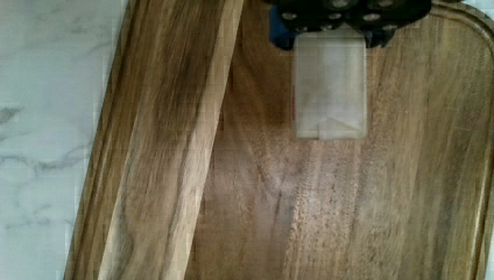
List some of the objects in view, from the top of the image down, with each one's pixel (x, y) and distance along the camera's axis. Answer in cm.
1. brown wooden cutting board: [146, 176]; 28.3 cm
2. brown wooden cutting board: [407, 200]; 28.2 cm

